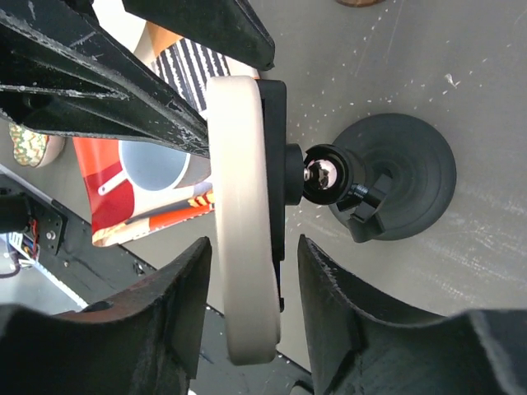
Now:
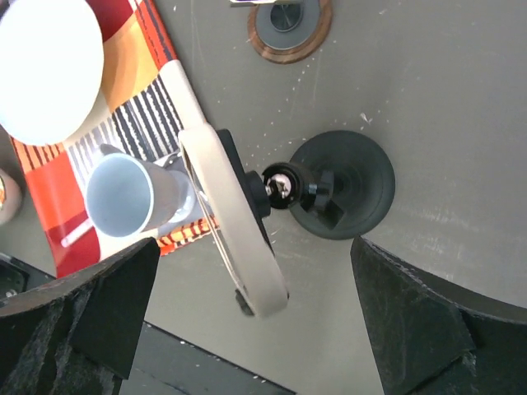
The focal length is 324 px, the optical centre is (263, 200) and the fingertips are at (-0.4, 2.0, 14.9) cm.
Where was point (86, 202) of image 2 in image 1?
[120, 154]
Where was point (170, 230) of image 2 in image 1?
[206, 190]
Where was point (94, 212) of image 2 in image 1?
[128, 164]
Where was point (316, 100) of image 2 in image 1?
[391, 55]
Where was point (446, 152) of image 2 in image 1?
out of view
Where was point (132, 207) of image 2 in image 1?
[167, 162]
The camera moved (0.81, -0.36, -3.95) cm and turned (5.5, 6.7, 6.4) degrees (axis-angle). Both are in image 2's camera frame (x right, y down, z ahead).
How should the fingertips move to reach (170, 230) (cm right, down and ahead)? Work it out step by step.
Match in image 1: (206, 190)
Lens distortion: small
With the camera's turn undone = (206, 190) rotated by (-5.5, -6.7, -6.4) degrees = (167, 230)
Parallax in x = 167 − 170 = -3 px, too small to triangulate
Estimated depth ≈ 39.5 cm
Right of the camera = (x − centre x) × depth ÷ focal length = (170 − 263) × 39.5 ÷ 324 = -11.3 cm
Down from the camera = (y − centre y) × depth ÷ focal length = (230 − 200) × 39.5 ÷ 324 = 3.7 cm
From the fingertips = (right, down, depth) − fingertips = (-11.3, 3.7, 39.5) − (-0.4, 2.0, 14.9) = (-10.9, 1.7, 24.6) cm
Between the fingers? no
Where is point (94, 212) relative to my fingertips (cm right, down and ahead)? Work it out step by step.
Match in image 1: (128, 164)
Lens distortion: small
With the camera's turn undone = (128, 164) rotated by (-5.5, -6.7, -6.4) degrees = (80, 212)
Parallax in x = 80 − 94 = -14 px
Pixels from centre = 80 − 263 = -183 px
Depth = (focal length × move right − pixels from centre × move ahead) ÷ parallax = (324 × 0.81 − (-183) × (-3.95)) ÷ (-14) = (262.44 − 722.85) ÷ (-14) = -460.41 ÷ (-14) = 32.9 cm
Right of the camera ≈ -17.4 cm
Down from the camera ≈ 1.3 cm
From the fingertips = (right, down, depth) − fingertips = (-17.4, 1.3, 32.9) − (-0.4, 2.0, 14.9) = (-17.0, -0.7, 18.0) cm
Between the fingers? no
